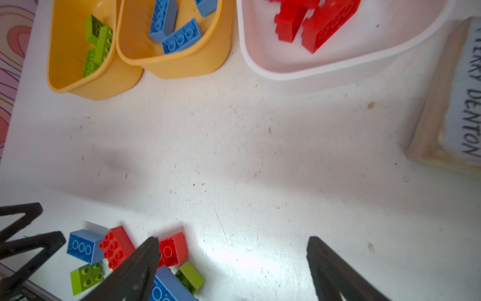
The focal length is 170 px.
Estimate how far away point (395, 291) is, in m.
0.156
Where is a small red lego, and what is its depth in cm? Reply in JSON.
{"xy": [117, 247], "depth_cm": 24.9}
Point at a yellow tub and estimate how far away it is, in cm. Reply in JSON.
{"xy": [116, 76], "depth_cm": 26.7}
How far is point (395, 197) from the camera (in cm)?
16.5
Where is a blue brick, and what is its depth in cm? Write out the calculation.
Position in the image: (167, 13)
Endpoints: (151, 18), (174, 23)
Apparent size = √((174 − 151)² + (23 − 18)²) = 24 px
True size ≈ 4.0 cm
Distance from the camera = focal length × true size / apparent size = 170 × 4.0 / 24 = 28.3 cm
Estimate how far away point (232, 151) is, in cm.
22.8
